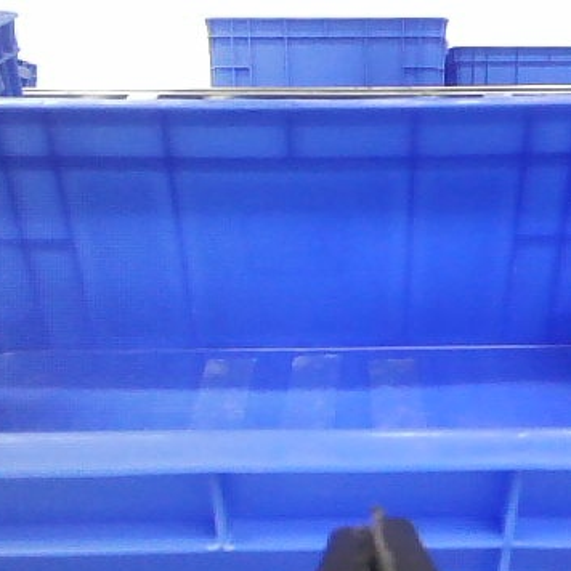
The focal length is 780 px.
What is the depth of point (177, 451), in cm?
16.7
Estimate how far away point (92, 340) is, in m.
0.483
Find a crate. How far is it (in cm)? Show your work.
Pixel: (254, 52)
Opposite edges: (210, 52), (445, 52)
Span in the image = 445 - 210 = 235 px
True span ≈ 34.2 cm
Depth = focal length × true span / span in the image = 780 × 34.2 / 235 = 113.5 cm
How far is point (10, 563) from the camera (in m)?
0.187
